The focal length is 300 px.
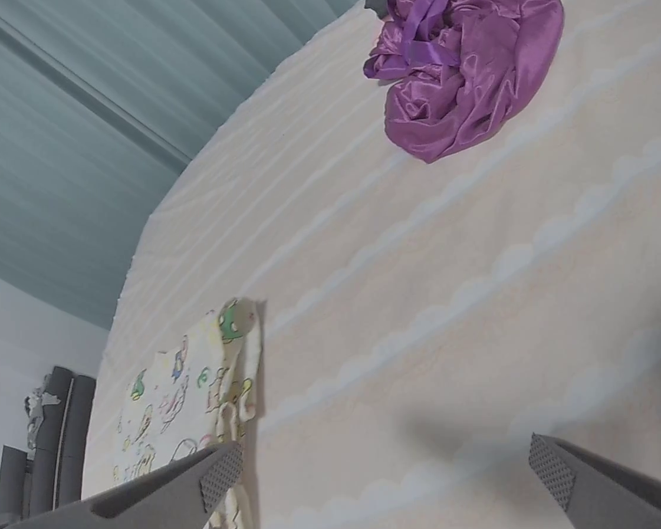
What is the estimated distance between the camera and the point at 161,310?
0.532 meters

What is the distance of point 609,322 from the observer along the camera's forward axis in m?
0.097

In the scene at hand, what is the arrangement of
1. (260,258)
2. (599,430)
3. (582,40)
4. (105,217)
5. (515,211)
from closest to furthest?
(599,430), (515,211), (582,40), (260,258), (105,217)

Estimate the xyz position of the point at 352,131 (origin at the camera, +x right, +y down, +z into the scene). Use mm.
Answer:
(23, -156, 346)

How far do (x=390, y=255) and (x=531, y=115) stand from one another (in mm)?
148

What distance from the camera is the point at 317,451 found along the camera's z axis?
0.169m

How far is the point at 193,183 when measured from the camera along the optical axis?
920mm

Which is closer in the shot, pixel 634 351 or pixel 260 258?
pixel 634 351

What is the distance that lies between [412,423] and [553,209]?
14.0 centimetres

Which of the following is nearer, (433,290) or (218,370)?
(433,290)

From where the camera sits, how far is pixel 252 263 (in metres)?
0.349

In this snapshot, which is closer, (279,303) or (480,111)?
(480,111)

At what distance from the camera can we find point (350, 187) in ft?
0.942

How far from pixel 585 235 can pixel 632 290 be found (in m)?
0.038

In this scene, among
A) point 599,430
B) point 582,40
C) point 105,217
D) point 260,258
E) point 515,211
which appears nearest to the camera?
point 599,430

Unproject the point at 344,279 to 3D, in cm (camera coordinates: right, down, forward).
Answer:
(1.0, 1.1, 23.0)

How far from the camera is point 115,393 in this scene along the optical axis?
0.568 metres

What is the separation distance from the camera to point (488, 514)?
0.093 m

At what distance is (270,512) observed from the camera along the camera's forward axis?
168 mm

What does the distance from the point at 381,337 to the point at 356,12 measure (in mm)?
1034

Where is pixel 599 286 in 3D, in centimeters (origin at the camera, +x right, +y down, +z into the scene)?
(12.2, 0.8, 10.6)

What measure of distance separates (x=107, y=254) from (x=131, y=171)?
2.024ft

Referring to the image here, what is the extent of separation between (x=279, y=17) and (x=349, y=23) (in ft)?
2.174
